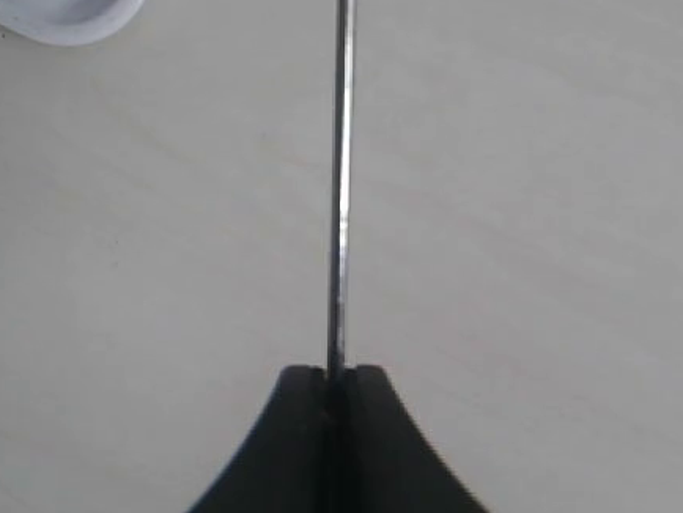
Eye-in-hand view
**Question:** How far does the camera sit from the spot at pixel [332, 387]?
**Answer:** Estimated at 0.109 metres.

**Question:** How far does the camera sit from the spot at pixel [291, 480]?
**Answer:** Estimated at 0.085 metres.

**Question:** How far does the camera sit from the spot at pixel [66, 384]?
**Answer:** Estimated at 0.275 metres.

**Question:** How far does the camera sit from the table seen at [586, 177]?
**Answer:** Estimated at 0.241 metres.

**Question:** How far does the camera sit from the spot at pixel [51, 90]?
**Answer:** Estimated at 0.263 metres.

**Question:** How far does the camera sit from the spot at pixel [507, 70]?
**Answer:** Estimated at 0.240 metres.

